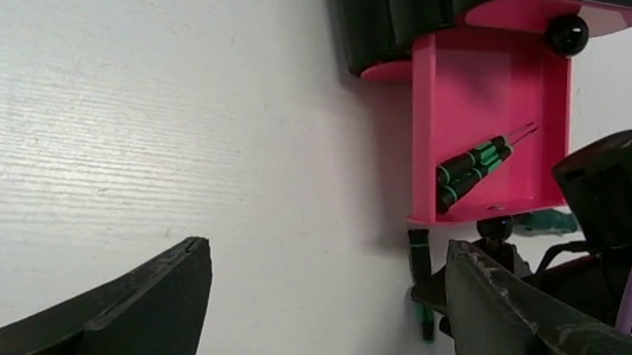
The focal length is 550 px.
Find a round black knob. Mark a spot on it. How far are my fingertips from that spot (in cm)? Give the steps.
Where the fingertips would meet: pixel (326, 249), depth ~ 14.9 cm
Round black knob: pixel (567, 36), depth ~ 37.7 cm
Ahead = object depth - fingertip depth = 37.7 - 14.9 = 22.8 cm
Right of the fingertips ~ 16.0 cm
Down from the fingertips ~ -12.2 cm
Total distance = sqrt(ahead**2 + right**2 + down**2) = sqrt(22.8**2 + 16.0**2 + (-12.2)**2) = 30.4 cm
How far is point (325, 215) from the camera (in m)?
0.429
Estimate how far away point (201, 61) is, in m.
0.388
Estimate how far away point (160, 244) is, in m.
0.355
